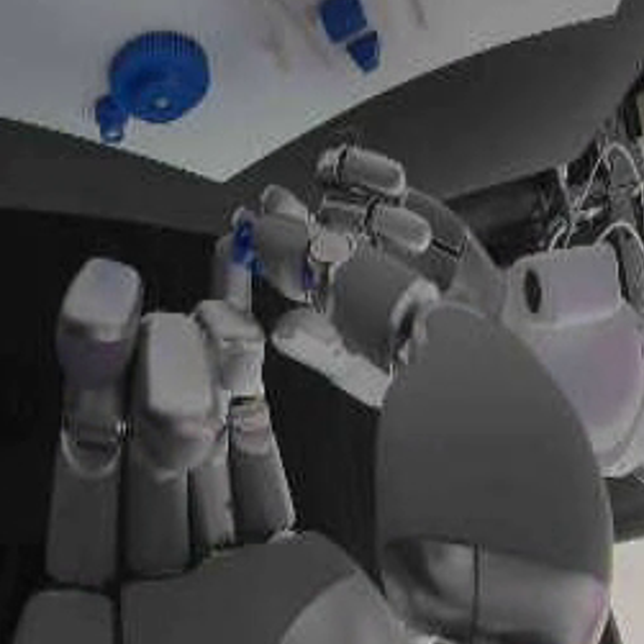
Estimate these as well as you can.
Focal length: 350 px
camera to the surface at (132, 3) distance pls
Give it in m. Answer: 0.128
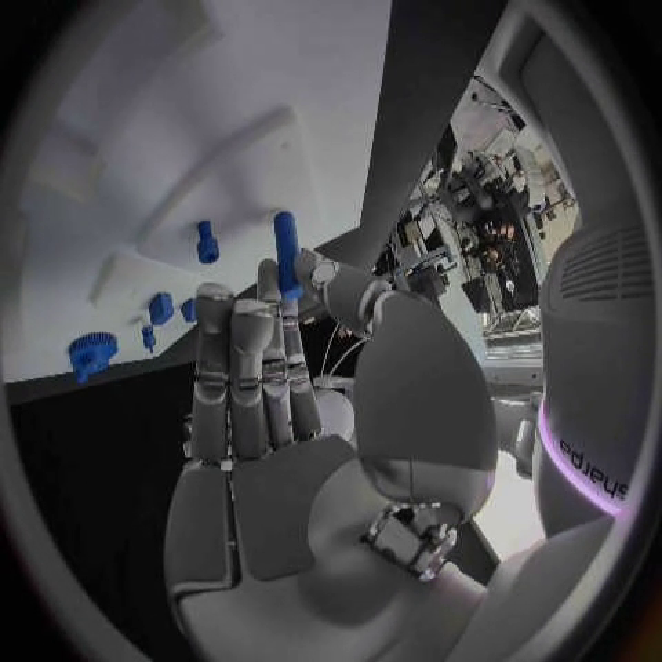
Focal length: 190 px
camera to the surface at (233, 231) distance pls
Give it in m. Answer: 0.119
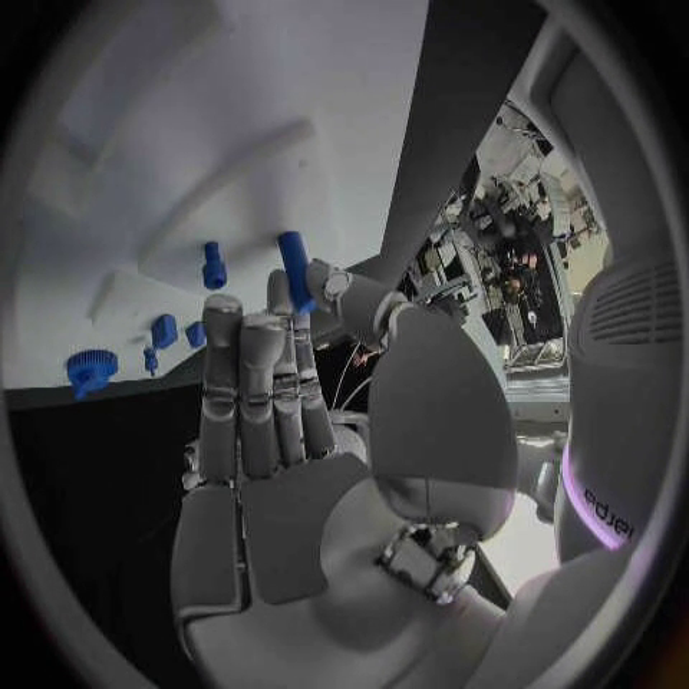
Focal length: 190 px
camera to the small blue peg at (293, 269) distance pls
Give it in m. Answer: 0.112
